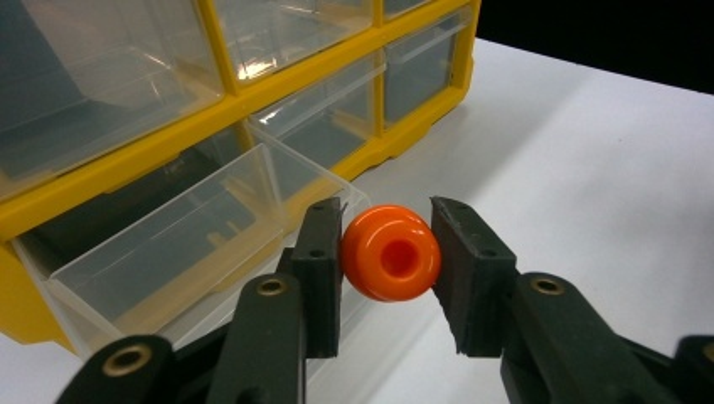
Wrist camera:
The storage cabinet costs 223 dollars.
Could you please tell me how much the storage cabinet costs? 223 dollars
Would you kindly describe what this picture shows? A dark gripper holds a small, shiny orange object in front of a yellow cabinet with clear plastic drawers, one of which is pulled open, on a white surface.
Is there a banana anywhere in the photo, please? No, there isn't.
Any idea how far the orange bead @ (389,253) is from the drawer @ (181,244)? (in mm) 141 millimeters
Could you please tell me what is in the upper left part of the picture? It is a yellow-framed storage cabinet with clear plastic compartments.
